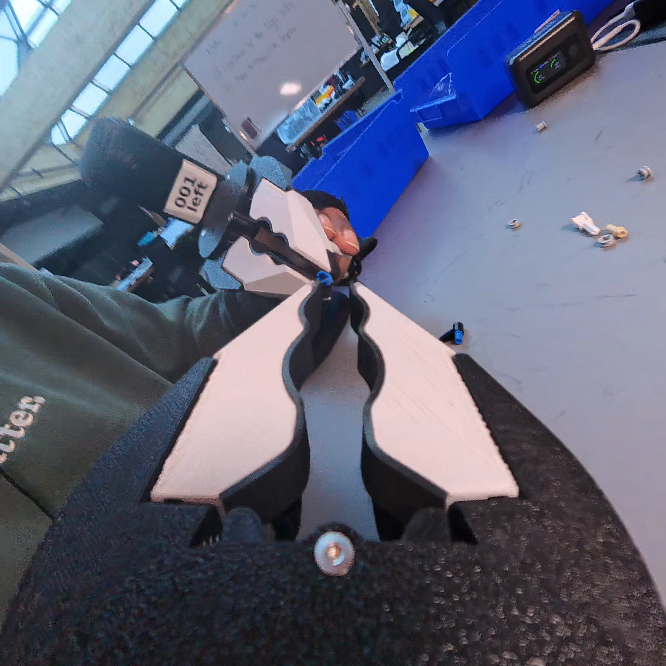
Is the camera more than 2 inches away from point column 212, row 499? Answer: yes
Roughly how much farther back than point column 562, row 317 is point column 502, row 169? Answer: roughly 6.5 inches
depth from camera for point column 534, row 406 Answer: roughly 7.1 inches
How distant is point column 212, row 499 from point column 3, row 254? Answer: roughly 251.7 inches
